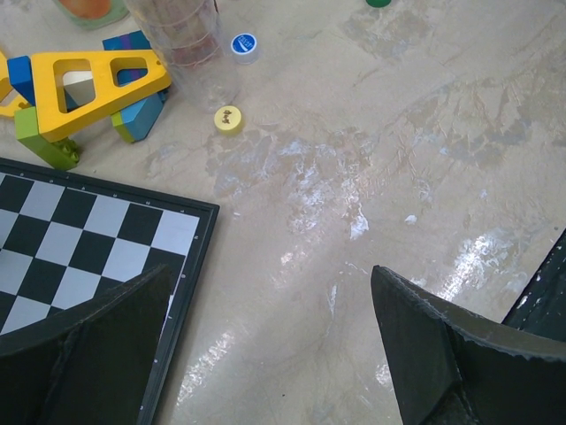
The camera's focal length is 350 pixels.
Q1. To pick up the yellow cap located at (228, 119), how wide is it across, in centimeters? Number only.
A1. 3.0

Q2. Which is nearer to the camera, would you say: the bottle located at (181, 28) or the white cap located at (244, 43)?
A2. bottle

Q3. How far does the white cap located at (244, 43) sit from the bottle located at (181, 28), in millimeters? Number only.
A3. 128

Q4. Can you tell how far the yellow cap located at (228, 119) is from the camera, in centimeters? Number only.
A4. 35.0

